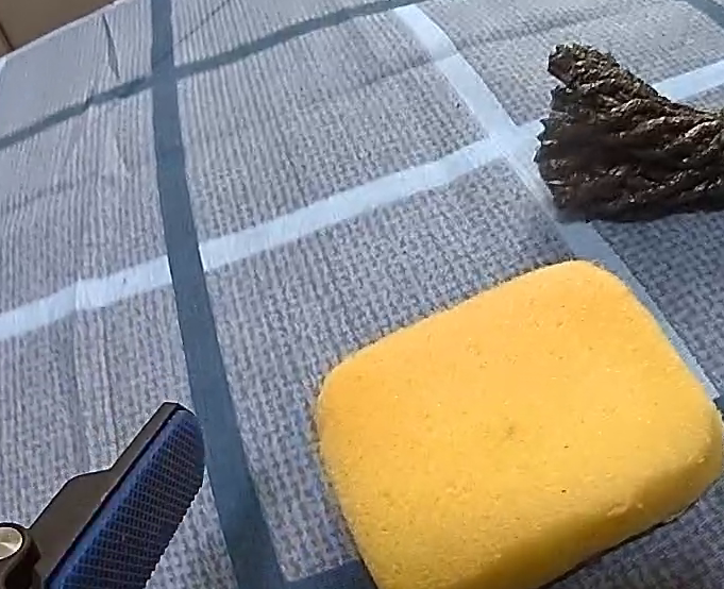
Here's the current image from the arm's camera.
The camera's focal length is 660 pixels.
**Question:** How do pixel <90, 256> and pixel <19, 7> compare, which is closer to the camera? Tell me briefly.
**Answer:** Of pixel <90, 256> and pixel <19, 7>, the camera is closer to pixel <90, 256>.

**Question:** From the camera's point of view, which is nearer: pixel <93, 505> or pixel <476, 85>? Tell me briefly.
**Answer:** From the camera's viewpoint, the closer of pixel <93, 505> and pixel <476, 85> is pixel <93, 505>.

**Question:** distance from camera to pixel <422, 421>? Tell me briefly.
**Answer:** From the lens, pixel <422, 421> is about 11.5 centimeters away.

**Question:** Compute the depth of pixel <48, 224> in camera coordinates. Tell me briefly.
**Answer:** From the viewpoint of this photo, pixel <48, 224> is 21.4 centimeters away.

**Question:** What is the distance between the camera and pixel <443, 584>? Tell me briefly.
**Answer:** From the lens, pixel <443, 584> is about 9.9 centimeters away.

